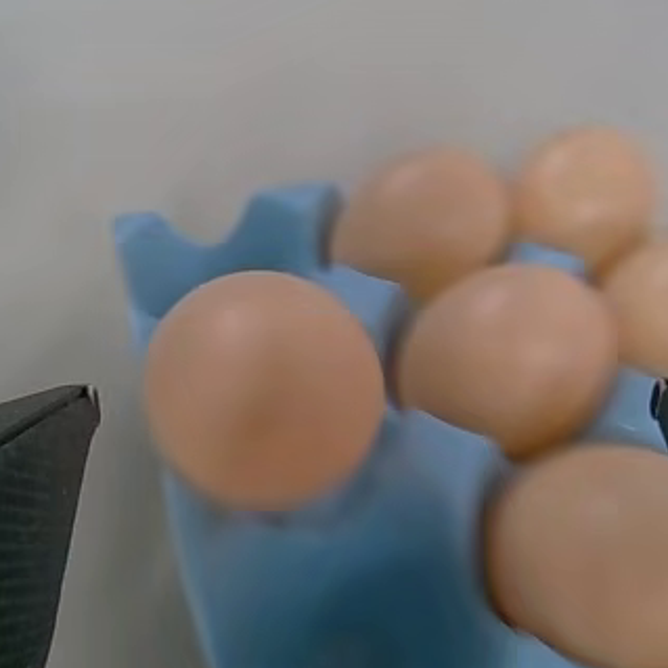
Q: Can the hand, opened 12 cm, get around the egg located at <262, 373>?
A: Yes.
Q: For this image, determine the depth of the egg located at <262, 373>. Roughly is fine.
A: 15 cm.
